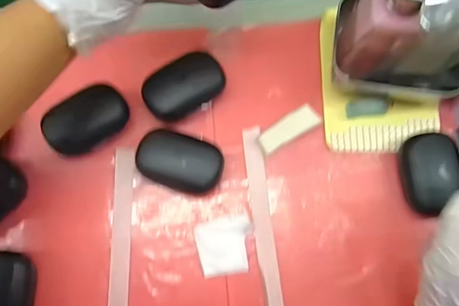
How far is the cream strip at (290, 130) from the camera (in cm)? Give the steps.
Edge pixels: (260, 145), (316, 112)
True size: about 7.0 cm
Size in pixels = sqrt((316 - 260)^2 + (145 - 112)^2) = 65 px
Focal length: about 360 px
Distance from the camera = focal length * true size / size in pixels = 360 * 7.0 / 65 = 38.8 cm
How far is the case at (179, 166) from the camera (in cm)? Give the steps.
Edge pixels: (136, 148), (221, 176)
True size: about 9.1 cm
Size in pixels = sqrt((221 - 136)^2 + (176 - 148)^2) = 89 px
Distance from the camera = focal length * true size / size in pixels = 360 * 9.1 / 89 = 36.8 cm
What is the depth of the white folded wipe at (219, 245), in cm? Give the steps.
Edge pixels: (222, 216), (222, 276)
True size: about 6.1 cm
Size in pixels = 276 - 216 = 60 px
Distance from the camera = focal length * true size / size in pixels = 360 * 6.1 / 60 = 36.6 cm
